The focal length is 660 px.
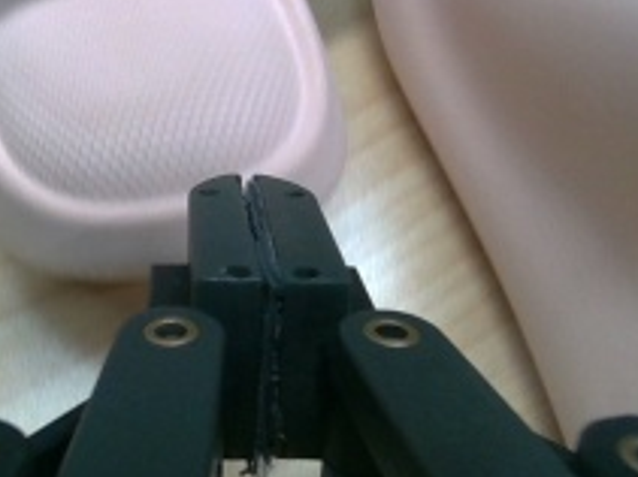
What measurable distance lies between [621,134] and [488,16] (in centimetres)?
4.7

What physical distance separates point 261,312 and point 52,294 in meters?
0.093

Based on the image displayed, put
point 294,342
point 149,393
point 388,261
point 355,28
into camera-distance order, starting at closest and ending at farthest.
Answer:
point 149,393 < point 294,342 < point 388,261 < point 355,28

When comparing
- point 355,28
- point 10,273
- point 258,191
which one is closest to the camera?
point 258,191

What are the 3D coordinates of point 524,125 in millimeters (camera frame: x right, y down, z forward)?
(45, -25, 157)

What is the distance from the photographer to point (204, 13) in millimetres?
149

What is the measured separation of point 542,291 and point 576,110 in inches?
1.60

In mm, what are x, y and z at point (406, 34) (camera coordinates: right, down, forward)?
(23, -57, 189)

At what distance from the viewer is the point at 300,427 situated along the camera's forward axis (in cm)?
8.6

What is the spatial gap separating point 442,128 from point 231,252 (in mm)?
107

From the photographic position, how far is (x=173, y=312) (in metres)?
0.076

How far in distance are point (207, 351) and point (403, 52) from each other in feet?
0.463

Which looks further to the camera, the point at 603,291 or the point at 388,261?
the point at 388,261

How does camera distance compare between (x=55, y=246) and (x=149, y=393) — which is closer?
(x=149, y=393)

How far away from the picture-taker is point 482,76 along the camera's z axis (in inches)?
6.59

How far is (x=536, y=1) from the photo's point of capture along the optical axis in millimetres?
151

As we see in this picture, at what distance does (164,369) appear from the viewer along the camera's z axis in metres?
0.067

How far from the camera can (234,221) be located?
9.6 cm

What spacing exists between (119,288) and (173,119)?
4.9 cm

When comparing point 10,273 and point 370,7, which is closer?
point 10,273

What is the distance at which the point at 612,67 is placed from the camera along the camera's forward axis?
0.438 feet

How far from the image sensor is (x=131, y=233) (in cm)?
12.4

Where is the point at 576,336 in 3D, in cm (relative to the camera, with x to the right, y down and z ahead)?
(5.3, 2.1, 15.0)
